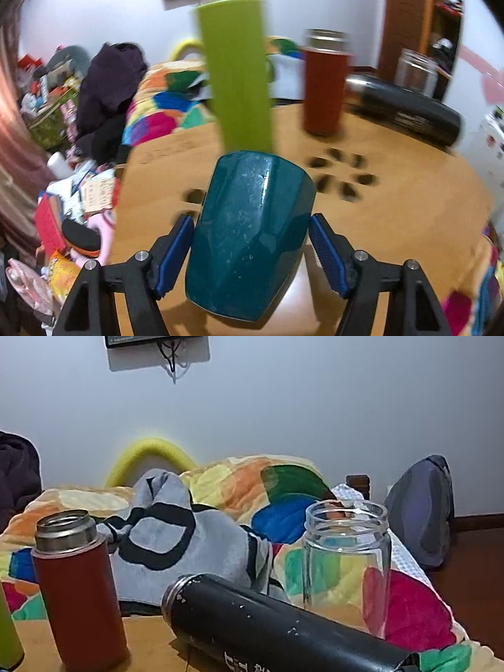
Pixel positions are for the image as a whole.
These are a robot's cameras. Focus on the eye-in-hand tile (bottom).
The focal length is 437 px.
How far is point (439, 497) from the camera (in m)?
1.572
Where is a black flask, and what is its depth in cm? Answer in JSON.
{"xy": [281, 663], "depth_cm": 26.5}
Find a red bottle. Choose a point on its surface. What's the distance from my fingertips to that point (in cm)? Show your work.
Where the fingertips would meet: pixel (200, 669), depth ~ 12.9 cm
Red bottle: pixel (81, 594), depth ~ 32.2 cm
Ahead = object depth - fingertip depth = 32.2 - 12.9 = 19.3 cm
Right of the fingertips ~ -8.9 cm
Down from the fingertips ~ -0.2 cm
Straight-line distance = sqrt(ahead**2 + right**2 + down**2) = sqrt(19.3**2 + (-8.9)**2 + (-0.2)**2) = 21.3 cm
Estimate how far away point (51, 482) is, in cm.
190.5
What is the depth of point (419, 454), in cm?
177.6
